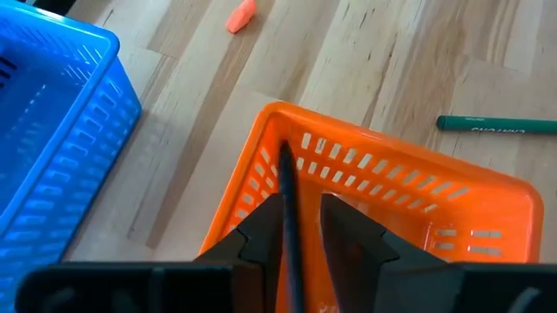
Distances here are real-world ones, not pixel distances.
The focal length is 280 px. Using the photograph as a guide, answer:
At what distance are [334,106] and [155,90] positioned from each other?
0.119 m

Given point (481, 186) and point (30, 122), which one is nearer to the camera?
point (481, 186)

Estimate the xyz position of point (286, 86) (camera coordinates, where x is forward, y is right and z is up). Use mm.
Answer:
(184, 4, 47)

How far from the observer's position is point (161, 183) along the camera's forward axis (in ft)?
0.556

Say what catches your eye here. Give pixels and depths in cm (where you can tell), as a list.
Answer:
- green crayon (496,128): 16.7 cm
- blue bin (52,130)
- thin dark pencil (289,216)
- orange bin (382,174): 13.2 cm
- eraser (241,14): 19.5 cm

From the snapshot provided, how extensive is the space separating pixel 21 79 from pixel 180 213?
142mm

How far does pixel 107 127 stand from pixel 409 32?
0.653 ft

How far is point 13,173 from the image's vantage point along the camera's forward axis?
16.9 cm

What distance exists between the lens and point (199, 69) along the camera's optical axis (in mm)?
191

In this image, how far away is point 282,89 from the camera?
0.603ft

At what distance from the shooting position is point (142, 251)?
158 mm

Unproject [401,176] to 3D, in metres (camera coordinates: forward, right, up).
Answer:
(0.128, 0.055, -0.008)

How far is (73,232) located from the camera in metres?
0.158

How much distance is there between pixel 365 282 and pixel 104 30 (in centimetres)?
15.1

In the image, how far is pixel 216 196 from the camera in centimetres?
16.6

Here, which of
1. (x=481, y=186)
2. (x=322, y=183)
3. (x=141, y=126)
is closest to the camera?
(x=481, y=186)

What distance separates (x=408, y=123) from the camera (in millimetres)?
174

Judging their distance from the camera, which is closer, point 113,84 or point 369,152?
point 369,152
